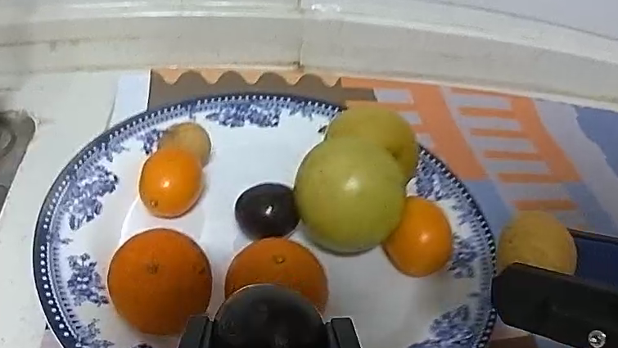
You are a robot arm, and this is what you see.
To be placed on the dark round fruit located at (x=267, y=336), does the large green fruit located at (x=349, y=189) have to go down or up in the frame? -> Down.
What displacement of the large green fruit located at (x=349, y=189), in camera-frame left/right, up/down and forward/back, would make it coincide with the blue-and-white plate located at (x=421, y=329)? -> 3.2 centimetres right, 5.9 centimetres down and 0.0 centimetres back.
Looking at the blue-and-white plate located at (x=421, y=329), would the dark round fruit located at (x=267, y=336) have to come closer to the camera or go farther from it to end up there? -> Farther.
